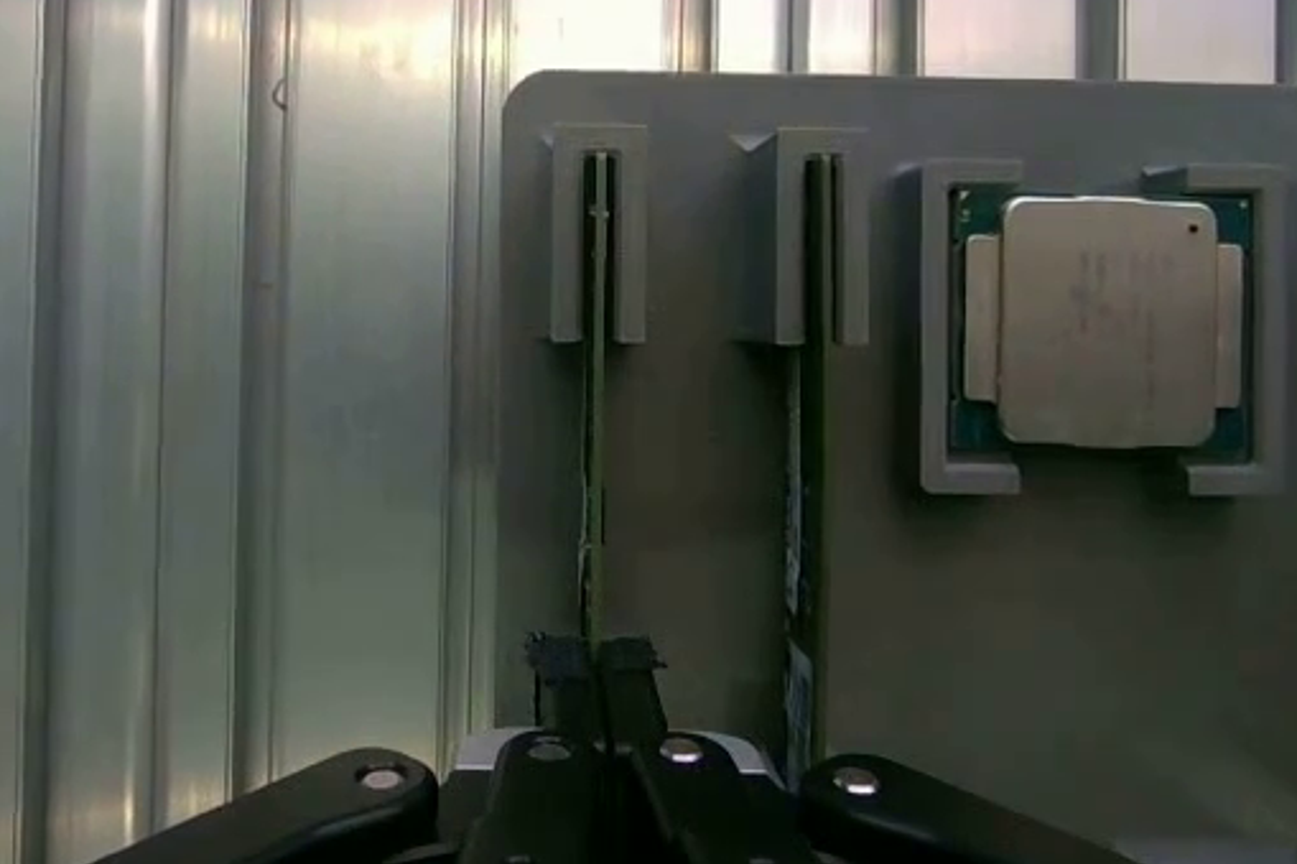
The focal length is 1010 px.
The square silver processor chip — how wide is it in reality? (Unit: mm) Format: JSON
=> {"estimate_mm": 39}
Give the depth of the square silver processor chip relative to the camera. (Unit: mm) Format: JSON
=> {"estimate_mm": 172}
